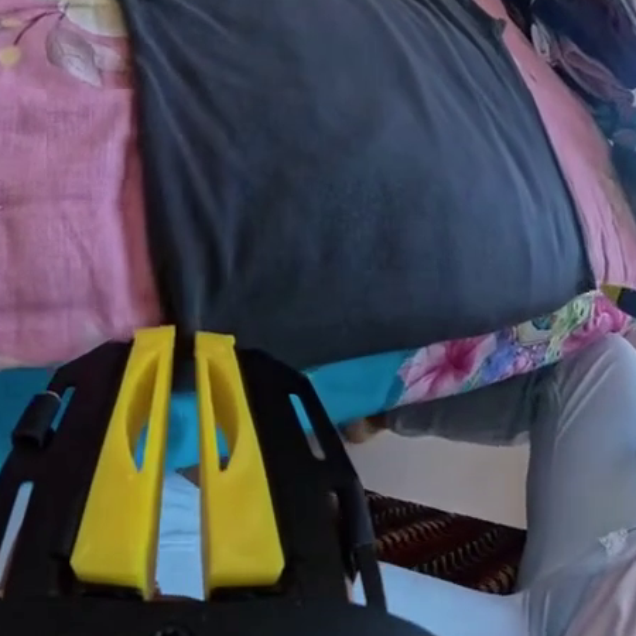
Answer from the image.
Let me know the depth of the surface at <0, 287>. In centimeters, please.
12.1 centimeters
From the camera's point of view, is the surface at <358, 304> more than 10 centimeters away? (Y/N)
Y
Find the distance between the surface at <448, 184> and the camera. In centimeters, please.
26.7 centimeters
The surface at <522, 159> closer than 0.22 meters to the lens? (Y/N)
N
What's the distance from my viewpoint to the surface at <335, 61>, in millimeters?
232 millimeters
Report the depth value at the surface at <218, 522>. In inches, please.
2.6 inches
